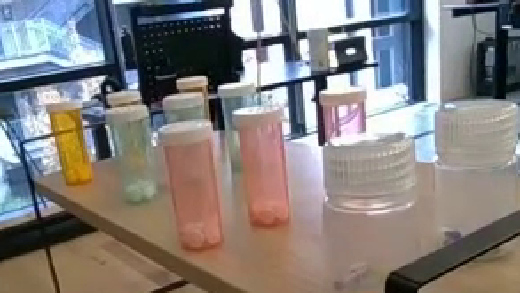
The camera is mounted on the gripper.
<question>Can I get the width of the bottle @ [261, 121]? Roughly is fine.</question>
<answer>Around 2 centimeters</answer>
<question>Actual length of the bottle @ [261, 121], please. Roughly is fine.</question>
<answer>Around 6 centimeters</answer>
<question>the depth at the white cap @ [339, 95]? Roughly is fine.</question>
<answer>Around 32 centimeters</answer>
<question>Estimate the distance that separates the white cap @ [339, 95] and the bottle @ [261, 121]. Roughly is fine.</question>
<answer>Around 6 centimeters</answer>
